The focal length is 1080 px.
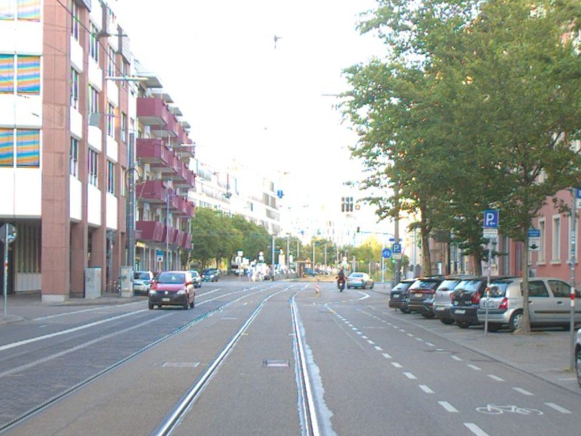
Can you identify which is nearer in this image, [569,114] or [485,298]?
[569,114]

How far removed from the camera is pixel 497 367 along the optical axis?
61.2 ft

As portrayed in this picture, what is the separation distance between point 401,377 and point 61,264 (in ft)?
125

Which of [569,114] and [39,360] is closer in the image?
[39,360]

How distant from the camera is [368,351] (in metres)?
21.2

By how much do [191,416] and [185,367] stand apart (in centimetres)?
600

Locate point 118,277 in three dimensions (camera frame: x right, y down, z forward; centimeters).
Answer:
(-1094, 360, 6894)

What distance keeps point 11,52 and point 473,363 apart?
126ft

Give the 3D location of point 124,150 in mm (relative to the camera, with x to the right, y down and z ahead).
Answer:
(-10757, -4142, 70840)

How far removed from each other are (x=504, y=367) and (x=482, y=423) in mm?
7544

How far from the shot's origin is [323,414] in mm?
11308

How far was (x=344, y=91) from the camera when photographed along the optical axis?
1744 inches

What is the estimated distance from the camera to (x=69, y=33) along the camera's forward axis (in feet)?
174

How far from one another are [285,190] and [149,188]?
17.3 m

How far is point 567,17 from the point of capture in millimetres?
17716

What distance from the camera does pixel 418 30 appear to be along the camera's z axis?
35691mm

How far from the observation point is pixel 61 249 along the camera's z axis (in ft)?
171

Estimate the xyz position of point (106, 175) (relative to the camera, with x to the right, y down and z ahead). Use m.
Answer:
(-10.73, -2.37, 63.79)

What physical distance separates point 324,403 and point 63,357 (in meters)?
8.00

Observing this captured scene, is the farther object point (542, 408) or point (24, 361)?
point (24, 361)

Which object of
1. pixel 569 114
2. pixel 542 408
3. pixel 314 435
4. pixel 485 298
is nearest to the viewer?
pixel 314 435

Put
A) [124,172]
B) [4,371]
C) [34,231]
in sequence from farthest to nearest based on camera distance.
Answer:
1. [124,172]
2. [34,231]
3. [4,371]

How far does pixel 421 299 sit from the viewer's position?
126 feet
